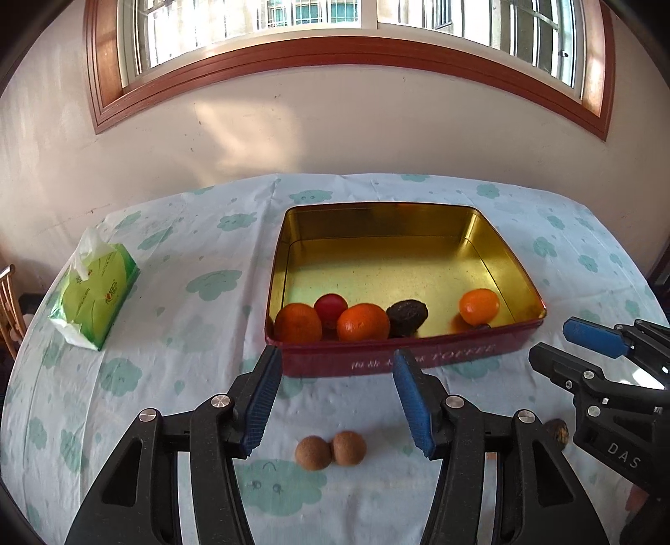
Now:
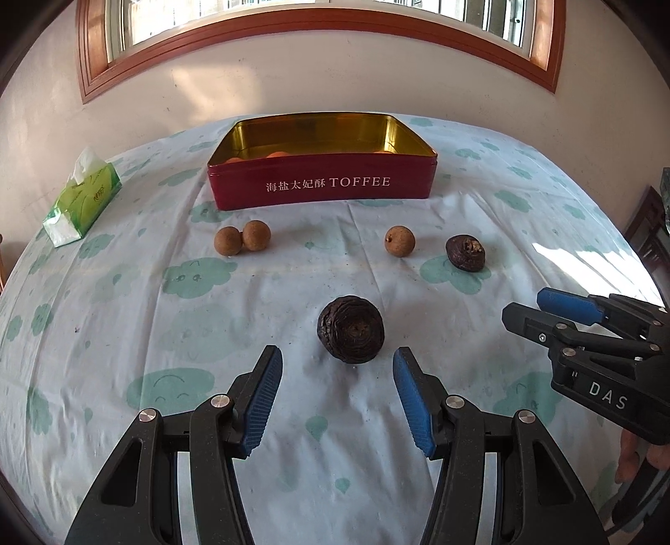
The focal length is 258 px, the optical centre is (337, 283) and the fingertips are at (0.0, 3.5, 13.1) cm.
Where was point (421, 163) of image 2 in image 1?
[529, 326]
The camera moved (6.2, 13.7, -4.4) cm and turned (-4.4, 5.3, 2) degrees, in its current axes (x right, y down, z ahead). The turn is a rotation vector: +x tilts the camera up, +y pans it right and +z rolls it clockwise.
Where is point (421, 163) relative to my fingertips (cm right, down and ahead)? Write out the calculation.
In image 1: (529, 326)
Lens distortion: too large to triangulate
Depth by eye ≈ 22.8 cm
Right of the camera ≈ 8.5 cm
Down from the camera ≈ -12.0 cm
From the fingertips = (right, down, depth) − fingertips = (8.5, -12.0, 22.8) − (0.0, 3.5, 13.1) = (8.5, -15.5, 9.7) cm
Is that point where the fingertips would close? no
